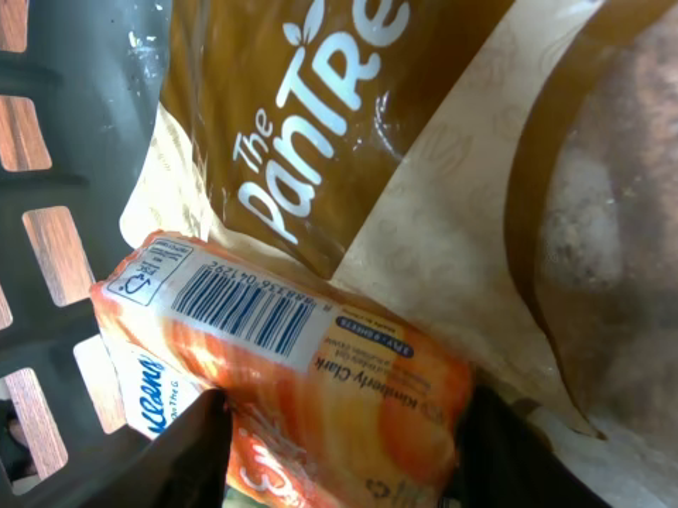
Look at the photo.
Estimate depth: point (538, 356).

7.4cm from the camera.

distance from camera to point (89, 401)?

I'd say 11.3cm.

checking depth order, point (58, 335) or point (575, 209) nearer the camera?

Point (575, 209) is nearer.

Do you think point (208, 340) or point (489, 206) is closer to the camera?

Pretty sure it's point (489, 206).

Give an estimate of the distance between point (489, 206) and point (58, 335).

roughly 10.4cm

